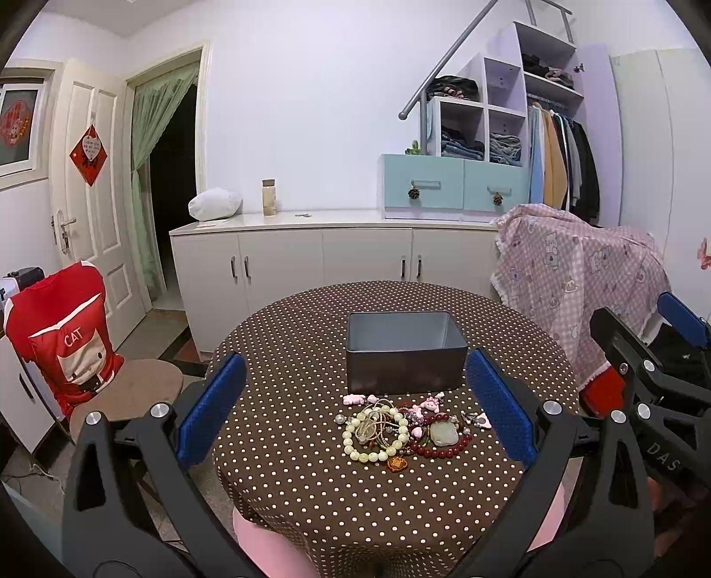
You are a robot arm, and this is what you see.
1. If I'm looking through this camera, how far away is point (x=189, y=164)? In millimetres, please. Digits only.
1710
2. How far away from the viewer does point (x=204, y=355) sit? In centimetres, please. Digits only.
135.7
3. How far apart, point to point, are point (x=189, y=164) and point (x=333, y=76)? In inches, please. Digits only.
50.1
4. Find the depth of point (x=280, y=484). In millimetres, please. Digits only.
188
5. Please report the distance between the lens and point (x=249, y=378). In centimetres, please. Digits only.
33.2
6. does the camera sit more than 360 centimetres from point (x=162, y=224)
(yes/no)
no
